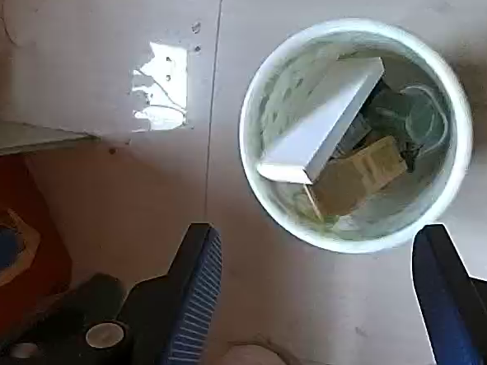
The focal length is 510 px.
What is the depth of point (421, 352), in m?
0.547
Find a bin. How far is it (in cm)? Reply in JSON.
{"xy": [455, 179], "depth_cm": 36.5}
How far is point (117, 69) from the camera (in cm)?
64.1
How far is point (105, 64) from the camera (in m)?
0.646
